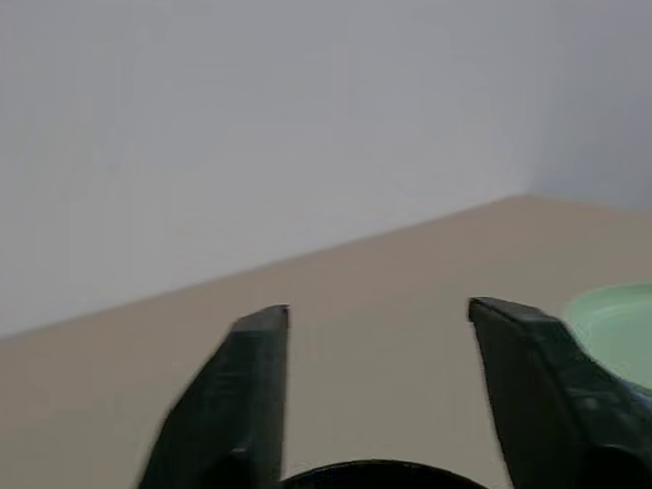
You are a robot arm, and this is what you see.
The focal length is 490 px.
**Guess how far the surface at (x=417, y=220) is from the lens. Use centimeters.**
It's about 79.6 cm away.

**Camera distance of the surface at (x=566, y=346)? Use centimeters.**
That's 7.2 cm.

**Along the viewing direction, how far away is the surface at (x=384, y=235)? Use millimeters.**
Its depth is about 705 mm.

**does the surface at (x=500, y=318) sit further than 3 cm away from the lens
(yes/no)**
yes

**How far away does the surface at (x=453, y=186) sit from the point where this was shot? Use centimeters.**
82.3 cm, roughly.

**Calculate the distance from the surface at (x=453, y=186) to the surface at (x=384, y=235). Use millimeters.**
Estimated: 193 mm.

